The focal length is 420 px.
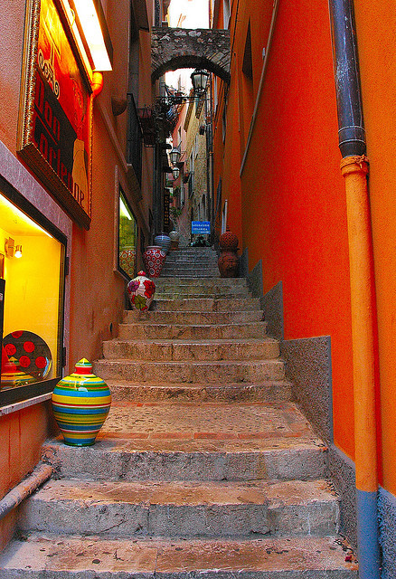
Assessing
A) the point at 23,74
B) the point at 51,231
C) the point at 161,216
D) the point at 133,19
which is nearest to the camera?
the point at 23,74

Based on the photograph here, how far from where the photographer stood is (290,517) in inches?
83.6

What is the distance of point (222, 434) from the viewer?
274cm

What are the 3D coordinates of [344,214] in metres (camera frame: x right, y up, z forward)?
(0.76, 0.39, 2.18)

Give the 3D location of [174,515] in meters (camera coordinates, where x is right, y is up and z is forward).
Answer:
(-0.12, -1.14, 2.12)

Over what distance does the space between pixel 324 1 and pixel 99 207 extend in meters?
2.43

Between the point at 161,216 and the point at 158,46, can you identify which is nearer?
the point at 158,46

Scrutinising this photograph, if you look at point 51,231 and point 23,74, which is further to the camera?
point 51,231

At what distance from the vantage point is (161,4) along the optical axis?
14078mm

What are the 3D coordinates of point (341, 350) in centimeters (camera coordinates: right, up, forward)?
(77, -33, 224)

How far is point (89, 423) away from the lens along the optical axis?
2484mm

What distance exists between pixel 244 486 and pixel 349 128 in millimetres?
1950

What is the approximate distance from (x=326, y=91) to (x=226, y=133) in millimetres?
7937

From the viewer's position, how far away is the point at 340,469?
7.16 feet

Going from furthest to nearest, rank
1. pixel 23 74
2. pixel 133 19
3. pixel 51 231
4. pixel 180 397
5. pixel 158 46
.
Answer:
pixel 158 46 → pixel 133 19 → pixel 180 397 → pixel 51 231 → pixel 23 74

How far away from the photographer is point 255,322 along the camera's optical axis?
4.84m

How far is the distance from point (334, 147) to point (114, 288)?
302 cm

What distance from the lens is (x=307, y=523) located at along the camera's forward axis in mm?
2123

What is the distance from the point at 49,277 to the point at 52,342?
0.44 meters

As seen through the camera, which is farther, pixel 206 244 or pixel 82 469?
pixel 206 244

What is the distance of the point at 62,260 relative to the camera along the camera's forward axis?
114 inches

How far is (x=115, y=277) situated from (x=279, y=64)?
2730 millimetres

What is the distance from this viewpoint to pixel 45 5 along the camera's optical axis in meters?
2.44
